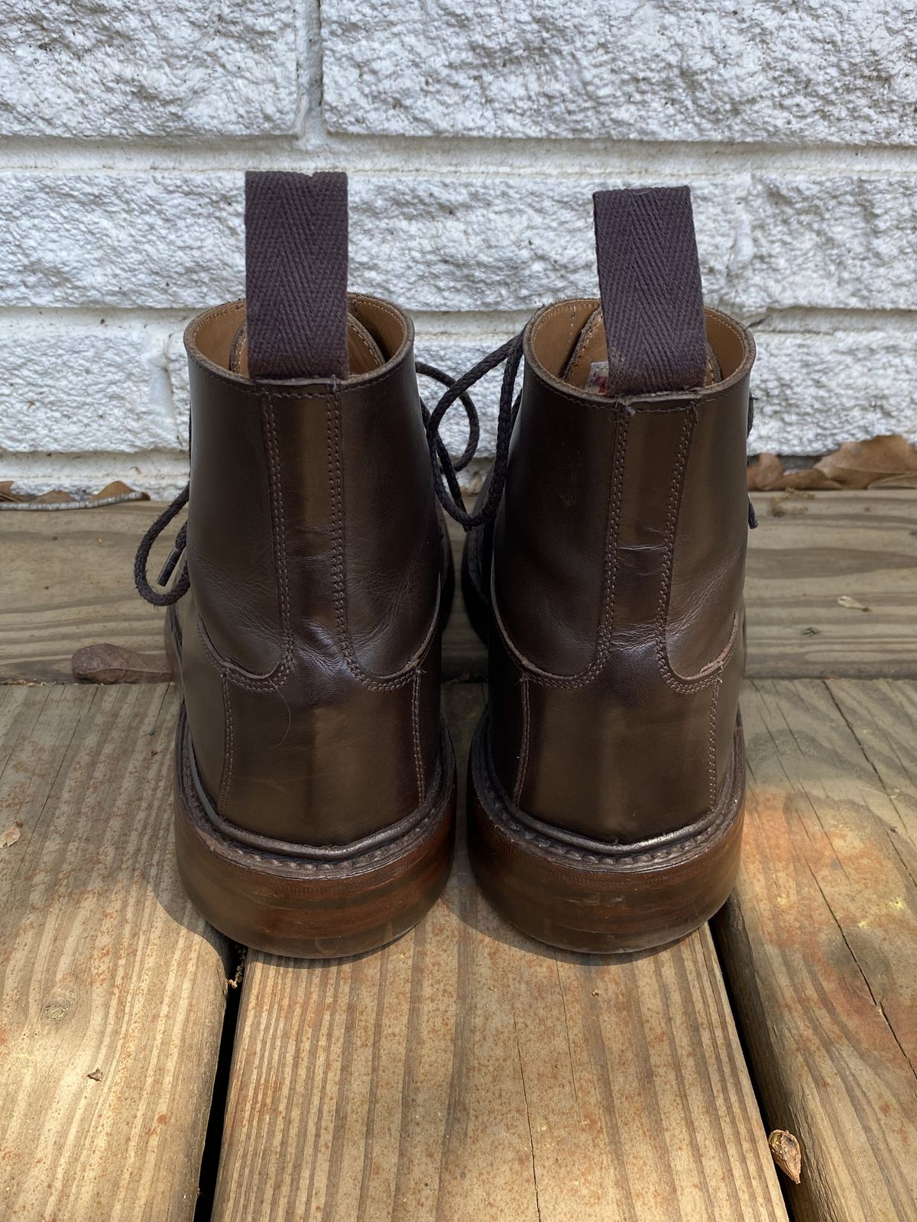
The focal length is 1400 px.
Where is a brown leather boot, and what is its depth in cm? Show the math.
Pixel: (309, 602)
Edge pixels: (290, 174), (315, 956)
Size in pixels = sqrt((315 - 290)^2 + (956 - 174)^2) = 782 px
Real size: about 22.3 cm
Distance = focal length * real size / size in pixels = 1400 * 22.3 / 782 = 39.9 cm
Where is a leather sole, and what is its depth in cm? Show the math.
Pixel: (307, 883)
Edge pixels: (180, 871), (444, 880)
Size in pixels = sqrt((444 - 180)^2 + (880 - 871)^2) = 264 px
Real size: about 8.0 cm
Distance = focal length * real size / size in pixels = 1400 * 8.0 / 264 = 42.4 cm
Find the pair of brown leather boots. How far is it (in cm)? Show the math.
Pixel: (535, 583)
Edge pixels: (394, 938), (602, 192)
Size in pixels = sqrt((602 - 394)^2 + (938 - 192)^2) = 774 px
Real size: about 22.3 cm
Distance = focal length * real size / size in pixels = 1400 * 22.3 / 774 = 40.3 cm
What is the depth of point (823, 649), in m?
0.564
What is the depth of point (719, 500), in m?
0.392
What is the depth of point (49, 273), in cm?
61.2
